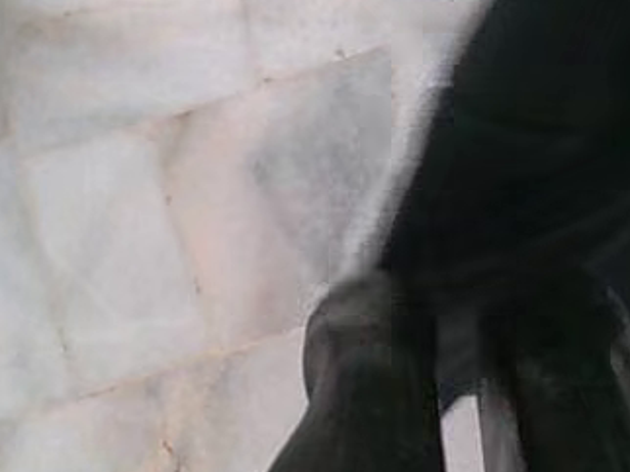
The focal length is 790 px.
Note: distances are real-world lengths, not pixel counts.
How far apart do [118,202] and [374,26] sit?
312 mm

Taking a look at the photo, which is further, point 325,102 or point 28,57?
point 28,57

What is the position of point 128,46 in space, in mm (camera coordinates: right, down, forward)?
(-196, -199, 869)

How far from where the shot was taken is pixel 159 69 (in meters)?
0.851

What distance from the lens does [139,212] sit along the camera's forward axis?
2.671 feet

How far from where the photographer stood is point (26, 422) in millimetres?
791

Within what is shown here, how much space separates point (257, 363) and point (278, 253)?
4.18 inches

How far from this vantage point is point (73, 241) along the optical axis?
82.5cm

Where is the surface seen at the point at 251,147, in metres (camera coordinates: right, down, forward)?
(-0.062, -0.086, 0.801)

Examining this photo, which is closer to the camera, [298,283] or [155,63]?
[298,283]

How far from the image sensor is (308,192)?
77.3 cm

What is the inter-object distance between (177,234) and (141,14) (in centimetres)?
25.0

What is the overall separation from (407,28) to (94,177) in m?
0.351

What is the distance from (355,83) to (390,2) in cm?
9.1

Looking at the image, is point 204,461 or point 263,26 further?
point 263,26

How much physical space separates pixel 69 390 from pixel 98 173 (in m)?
0.221

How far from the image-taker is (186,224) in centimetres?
79.8

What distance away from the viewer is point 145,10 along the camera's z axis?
875 mm

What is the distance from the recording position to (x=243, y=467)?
72.6cm

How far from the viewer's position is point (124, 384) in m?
0.774

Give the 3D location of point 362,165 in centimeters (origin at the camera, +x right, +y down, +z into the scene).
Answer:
(4.6, -6.7, 76.6)
